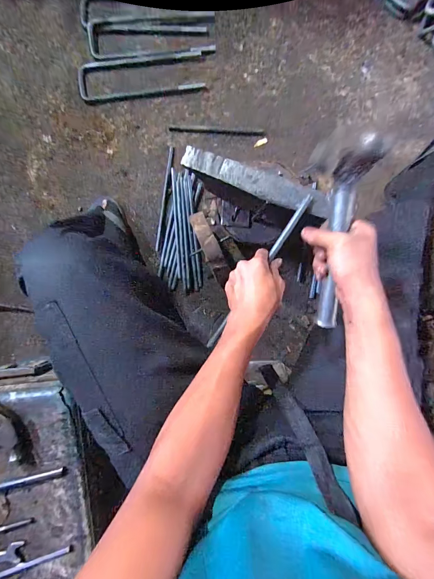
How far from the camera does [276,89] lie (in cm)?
87.1

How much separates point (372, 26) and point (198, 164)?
863 mm

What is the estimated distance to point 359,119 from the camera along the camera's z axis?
0.87 metres

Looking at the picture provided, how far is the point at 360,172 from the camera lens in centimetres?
33.3

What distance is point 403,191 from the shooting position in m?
0.83

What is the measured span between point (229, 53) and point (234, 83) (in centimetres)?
9.2

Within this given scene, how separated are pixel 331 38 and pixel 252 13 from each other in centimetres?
24.7

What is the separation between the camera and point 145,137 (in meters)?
0.85

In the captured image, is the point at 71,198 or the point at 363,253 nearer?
the point at 363,253

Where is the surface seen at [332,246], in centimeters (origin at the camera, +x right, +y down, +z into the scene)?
(13.7, -5.0, 34.8)

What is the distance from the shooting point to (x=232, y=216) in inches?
26.06

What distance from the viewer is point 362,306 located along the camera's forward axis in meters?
0.33

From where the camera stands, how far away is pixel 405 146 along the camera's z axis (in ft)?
2.81

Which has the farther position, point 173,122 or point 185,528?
point 173,122

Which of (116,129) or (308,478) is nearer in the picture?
(308,478)

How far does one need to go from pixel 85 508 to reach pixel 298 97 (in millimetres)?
1097

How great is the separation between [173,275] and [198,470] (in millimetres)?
598

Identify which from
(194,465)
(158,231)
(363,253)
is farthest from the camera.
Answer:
(158,231)

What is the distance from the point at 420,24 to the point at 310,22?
1.048 feet

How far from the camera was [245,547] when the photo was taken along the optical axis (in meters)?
0.24

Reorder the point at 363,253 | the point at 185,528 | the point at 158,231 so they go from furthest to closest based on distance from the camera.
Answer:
the point at 158,231
the point at 363,253
the point at 185,528

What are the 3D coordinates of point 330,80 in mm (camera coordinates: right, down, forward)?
(336, -620, 874)

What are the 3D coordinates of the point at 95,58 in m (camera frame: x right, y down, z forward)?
(-0.353, -0.668, 0.854)
